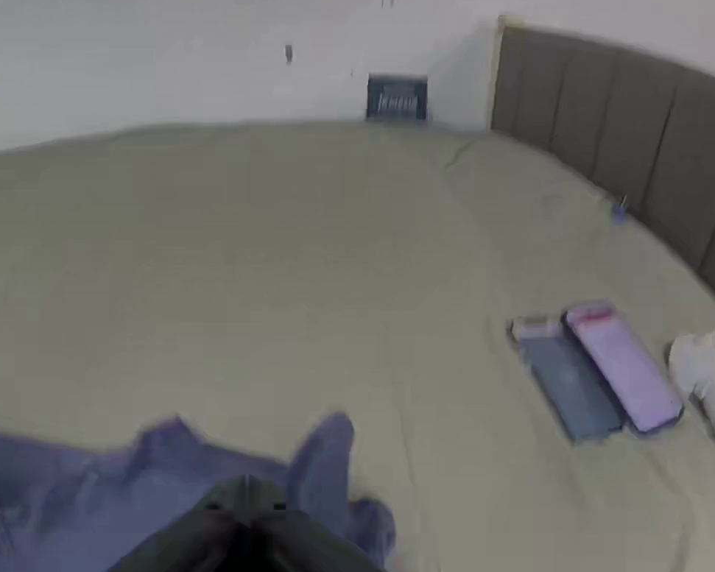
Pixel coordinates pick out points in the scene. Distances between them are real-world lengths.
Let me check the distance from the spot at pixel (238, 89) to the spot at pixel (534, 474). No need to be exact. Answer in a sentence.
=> distance from the spot at pixel (238, 89) to the spot at pixel (534, 474) is roughly 110 centimeters
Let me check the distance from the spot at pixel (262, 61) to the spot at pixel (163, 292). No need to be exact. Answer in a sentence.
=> distance from the spot at pixel (262, 61) to the spot at pixel (163, 292) is roughly 84 centimeters
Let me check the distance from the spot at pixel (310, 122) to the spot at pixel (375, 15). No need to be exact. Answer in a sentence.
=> distance from the spot at pixel (310, 122) to the spot at pixel (375, 15) is roughly 36 centimeters
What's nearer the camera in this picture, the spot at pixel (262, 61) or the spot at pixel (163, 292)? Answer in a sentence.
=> Checking the spot at pixel (262, 61) against the spot at pixel (163, 292), the one with less depth is the spot at pixel (163, 292).
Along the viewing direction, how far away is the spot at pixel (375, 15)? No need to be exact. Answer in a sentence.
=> Relative to the camera, the spot at pixel (375, 15) sits at a depth of 102 centimeters.
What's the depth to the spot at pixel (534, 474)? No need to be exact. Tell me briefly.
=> The spot at pixel (534, 474) sits 31 centimeters from the camera.
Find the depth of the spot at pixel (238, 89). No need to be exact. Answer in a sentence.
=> The spot at pixel (238, 89) lies at roughly 104 centimeters from the camera.
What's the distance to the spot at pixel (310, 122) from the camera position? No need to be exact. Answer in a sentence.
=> The camera is separated from the spot at pixel (310, 122) by 113 centimeters.
